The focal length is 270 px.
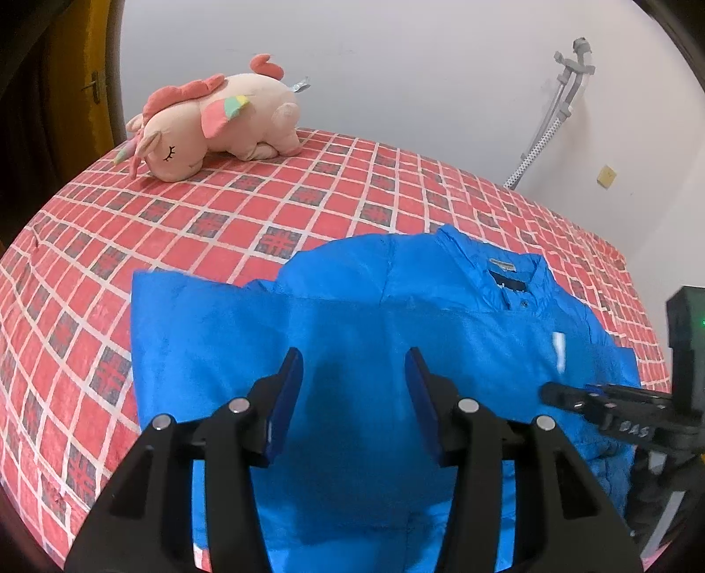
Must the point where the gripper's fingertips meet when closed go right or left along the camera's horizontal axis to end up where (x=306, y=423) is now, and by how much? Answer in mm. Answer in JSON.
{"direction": "left", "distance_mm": 24}

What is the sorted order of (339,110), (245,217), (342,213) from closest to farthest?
(245,217) → (342,213) → (339,110)

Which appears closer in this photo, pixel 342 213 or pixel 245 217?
pixel 245 217

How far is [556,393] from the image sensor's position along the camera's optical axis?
0.501 ft

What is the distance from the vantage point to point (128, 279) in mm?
209

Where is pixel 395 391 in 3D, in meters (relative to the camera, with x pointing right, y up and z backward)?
(0.024, -0.059, -0.149)

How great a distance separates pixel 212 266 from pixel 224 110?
0.760 ft

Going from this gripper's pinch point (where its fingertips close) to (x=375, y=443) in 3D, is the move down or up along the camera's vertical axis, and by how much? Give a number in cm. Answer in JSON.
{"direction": "down", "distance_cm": 4.8}

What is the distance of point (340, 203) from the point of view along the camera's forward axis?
0.351m

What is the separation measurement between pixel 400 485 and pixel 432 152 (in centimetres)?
98.2

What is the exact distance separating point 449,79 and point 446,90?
43mm

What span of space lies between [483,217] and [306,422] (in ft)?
1.391

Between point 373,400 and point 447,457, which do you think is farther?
point 373,400

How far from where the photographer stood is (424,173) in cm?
47.9

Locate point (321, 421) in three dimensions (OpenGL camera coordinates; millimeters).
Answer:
(-17, -70, -131)

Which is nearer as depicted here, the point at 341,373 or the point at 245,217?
the point at 341,373

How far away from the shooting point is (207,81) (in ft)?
0.887

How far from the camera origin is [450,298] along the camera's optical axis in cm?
25.3

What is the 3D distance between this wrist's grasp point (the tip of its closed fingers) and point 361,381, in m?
0.027

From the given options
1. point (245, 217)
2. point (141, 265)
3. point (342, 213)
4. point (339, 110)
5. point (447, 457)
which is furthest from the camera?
point (339, 110)

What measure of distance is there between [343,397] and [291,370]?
0.170ft

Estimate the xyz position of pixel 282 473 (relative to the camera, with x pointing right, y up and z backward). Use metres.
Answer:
(-0.036, -0.092, -0.109)

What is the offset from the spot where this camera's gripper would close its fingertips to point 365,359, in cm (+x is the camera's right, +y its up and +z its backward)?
(0.7, -0.7, -2.8)

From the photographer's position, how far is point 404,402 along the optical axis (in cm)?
14.5

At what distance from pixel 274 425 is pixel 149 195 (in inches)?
15.58

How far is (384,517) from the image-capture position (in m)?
0.104

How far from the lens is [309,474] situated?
0.112 m
